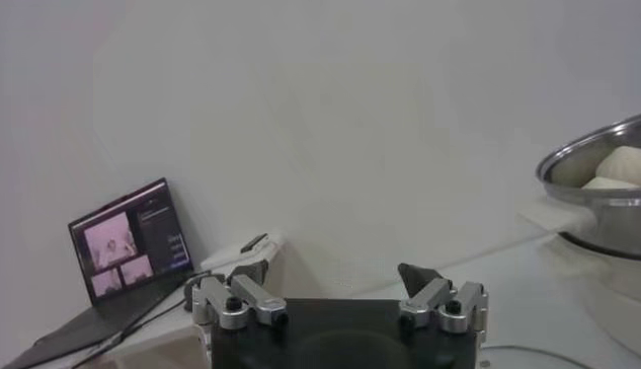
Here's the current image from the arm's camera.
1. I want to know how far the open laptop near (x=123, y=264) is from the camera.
Roughly 89.0 cm.
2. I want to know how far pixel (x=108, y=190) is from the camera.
Roughly 90.2 cm.
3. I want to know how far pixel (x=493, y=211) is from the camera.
Roughly 70.6 cm.
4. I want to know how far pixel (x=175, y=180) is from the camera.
Roughly 85.5 cm.
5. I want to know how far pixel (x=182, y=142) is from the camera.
Roughly 83.0 cm.
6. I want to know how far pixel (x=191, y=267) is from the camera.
Roughly 84.0 cm.
